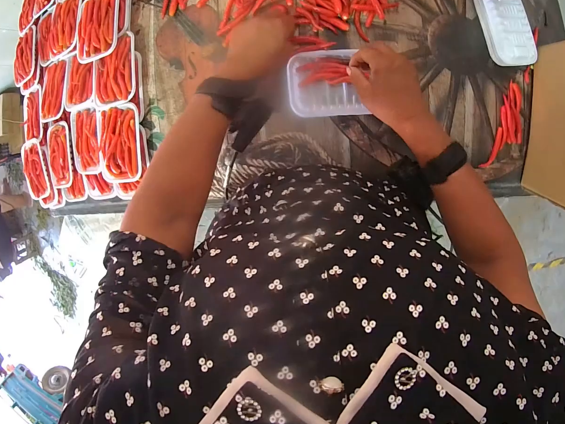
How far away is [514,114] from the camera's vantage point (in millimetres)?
340

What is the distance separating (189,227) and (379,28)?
0.381 meters

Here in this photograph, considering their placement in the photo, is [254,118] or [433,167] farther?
[254,118]

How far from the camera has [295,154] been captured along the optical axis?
0.434 m

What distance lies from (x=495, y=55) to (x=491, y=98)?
0.076 metres

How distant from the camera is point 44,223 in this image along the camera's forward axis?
4.766 feet

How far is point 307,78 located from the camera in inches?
15.08

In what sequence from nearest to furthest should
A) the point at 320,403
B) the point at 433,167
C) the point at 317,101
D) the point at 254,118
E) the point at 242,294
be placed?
the point at 320,403 < the point at 242,294 < the point at 433,167 < the point at 254,118 < the point at 317,101

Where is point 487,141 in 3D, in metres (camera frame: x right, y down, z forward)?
(0.336, -0.117, 0.376)

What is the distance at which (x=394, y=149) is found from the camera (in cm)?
42.0

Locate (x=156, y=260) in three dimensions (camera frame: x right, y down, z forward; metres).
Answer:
(-0.102, 0.039, 0.214)

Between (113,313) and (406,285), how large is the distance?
0.655 feet

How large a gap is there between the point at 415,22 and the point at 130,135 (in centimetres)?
48.9

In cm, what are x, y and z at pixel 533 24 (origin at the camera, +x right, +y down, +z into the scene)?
(42.9, -33.0, 27.0)

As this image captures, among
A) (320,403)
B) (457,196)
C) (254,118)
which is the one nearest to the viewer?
(320,403)

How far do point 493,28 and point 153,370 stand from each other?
558 millimetres

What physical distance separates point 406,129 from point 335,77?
0.487 feet

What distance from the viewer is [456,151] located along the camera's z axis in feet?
0.925

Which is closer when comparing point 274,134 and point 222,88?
point 222,88

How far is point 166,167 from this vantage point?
258 mm

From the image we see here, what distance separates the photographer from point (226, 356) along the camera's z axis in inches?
5.37

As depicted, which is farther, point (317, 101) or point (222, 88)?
point (317, 101)

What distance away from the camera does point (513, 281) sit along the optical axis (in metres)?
0.205
